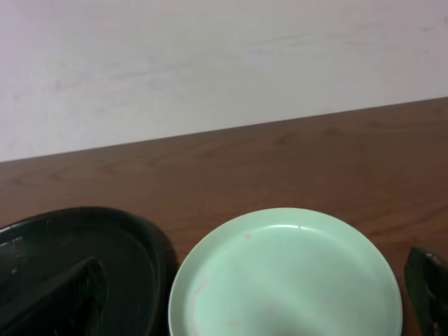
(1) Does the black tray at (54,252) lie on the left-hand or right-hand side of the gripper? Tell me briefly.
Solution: For alignment with the black tray at (54,252), the direction of travel is left.
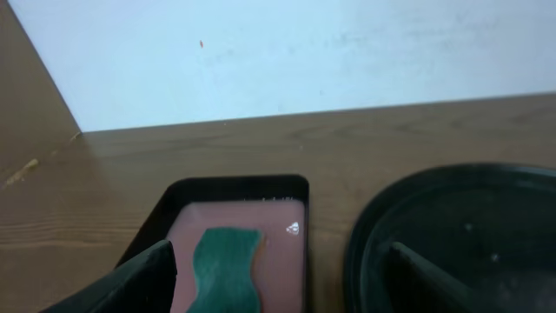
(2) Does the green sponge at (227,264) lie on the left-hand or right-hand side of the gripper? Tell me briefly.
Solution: For alignment with the green sponge at (227,264), the direction of travel is left.
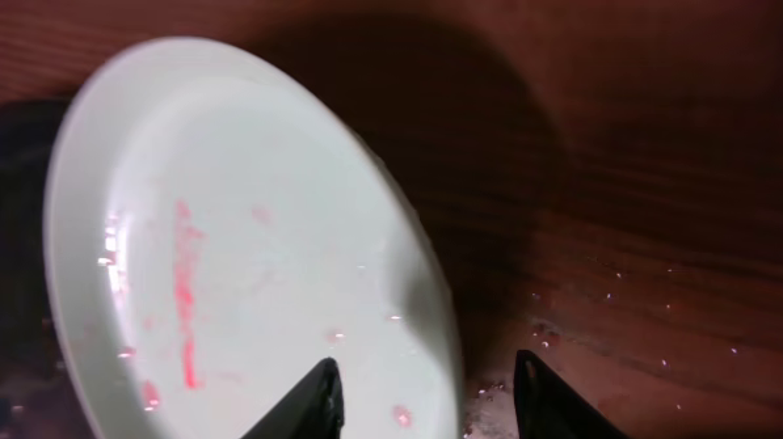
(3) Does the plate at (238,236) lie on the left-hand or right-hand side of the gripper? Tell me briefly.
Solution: For alignment with the plate at (238,236), the direction of travel is left.
